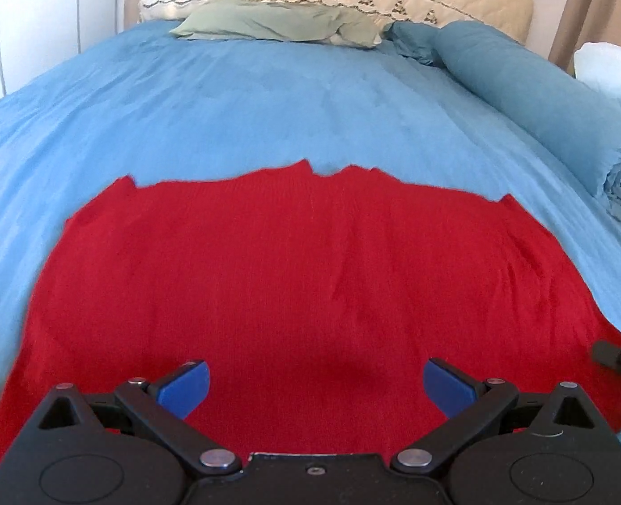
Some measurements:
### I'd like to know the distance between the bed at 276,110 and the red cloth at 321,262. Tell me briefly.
They're about 0.284m apart.

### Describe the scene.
A red cloth is spread over the near part of a bed with blue bedding. A pale green pillow lies near the patterned headboard, and a long blue bolster-like roll runs along the right side. The dark jaws of a gripper with blue pads show at the bottom.

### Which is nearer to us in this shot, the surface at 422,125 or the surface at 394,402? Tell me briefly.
It's the surface at 394,402.

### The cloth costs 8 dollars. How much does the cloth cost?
8 dollars

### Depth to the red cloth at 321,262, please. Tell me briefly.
Estimated at 0.219m.

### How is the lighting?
The scene is brightly and fairly evenly lit, as if by daylight.

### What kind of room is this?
A bedroom

